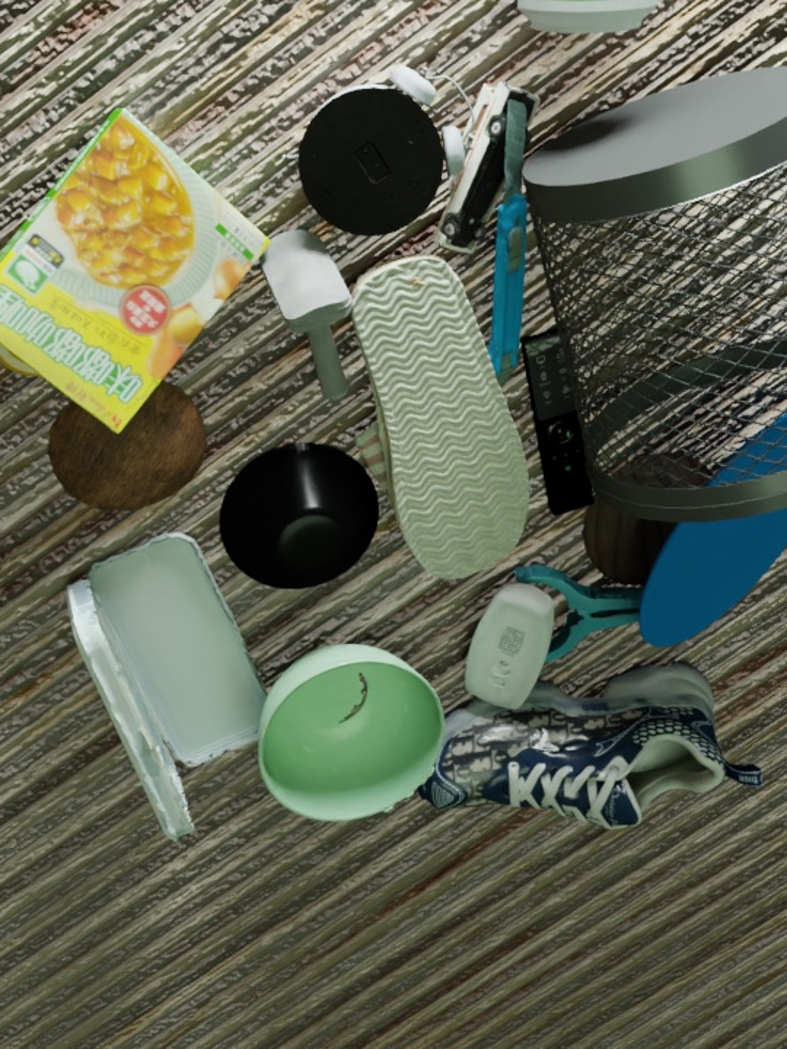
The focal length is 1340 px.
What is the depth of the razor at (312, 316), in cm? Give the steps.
Edge pixels: (270, 239), (348, 388)
True size across the view: about 11.6 cm
Size in the image = sqrt((348 - 270)^2 + (388 - 239)^2) = 168 px
Distance = focal length * true size / size in the image = 1340 * 11.6 / 168 = 92.5 cm
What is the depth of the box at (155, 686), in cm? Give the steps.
Edge pixels: (75, 581), (190, 834)
True size across the view: about 20.9 cm
Size in the image = sqrt((190 - 75)^2 + (834 - 581)^2) = 278 px
Distance = focal length * true size / size in the image = 1340 * 20.9 / 278 = 100.7 cm
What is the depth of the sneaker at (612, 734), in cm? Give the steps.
Edge pixels: (419, 792), (717, 738)
True size across the view: about 24.9 cm
Size in the image = sqrt((717 - 419)^2 + (792 - 738)^2) = 303 px
Distance = focal length * true size / size in the image = 1340 * 24.9 / 303 = 110.1 cm
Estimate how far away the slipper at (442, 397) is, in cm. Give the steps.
Edge pixels: (409, 257), (479, 573)
True size across the view: about 23.6 cm
Size in the image = sqrt((479 - 409)^2 + (573 - 257)^2) = 324 px
Distance = focal length * true size / size in the image = 1340 * 23.6 / 324 = 97.6 cm
